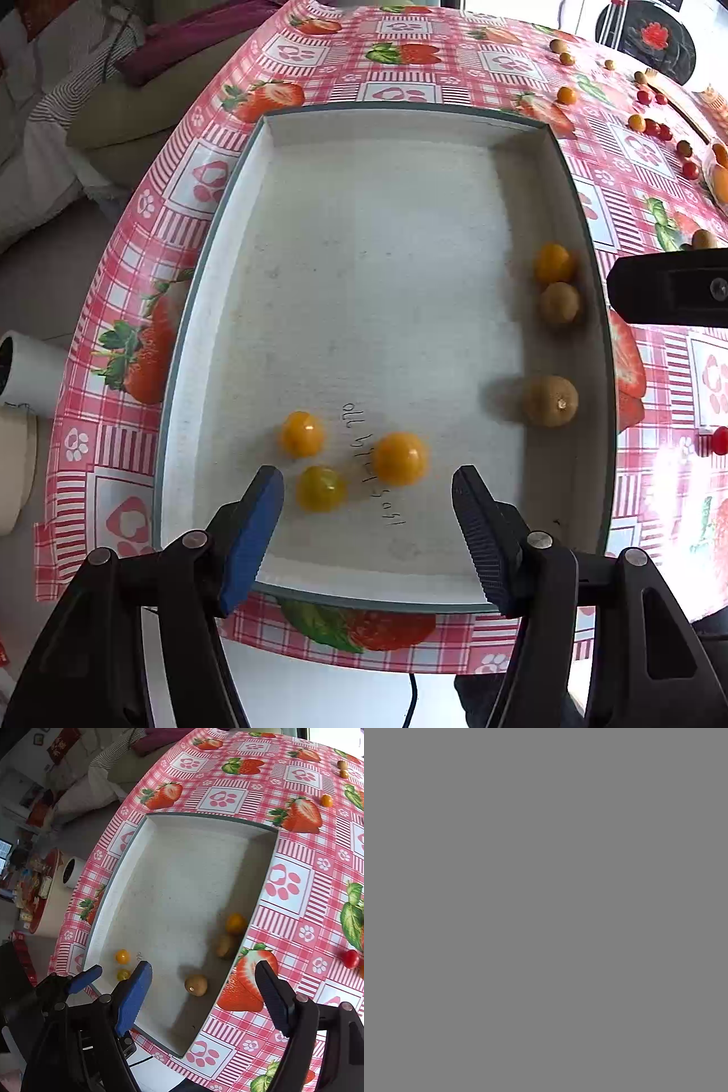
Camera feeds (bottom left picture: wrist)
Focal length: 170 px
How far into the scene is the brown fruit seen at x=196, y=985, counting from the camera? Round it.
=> 0.18 m
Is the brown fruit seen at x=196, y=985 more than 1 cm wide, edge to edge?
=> yes
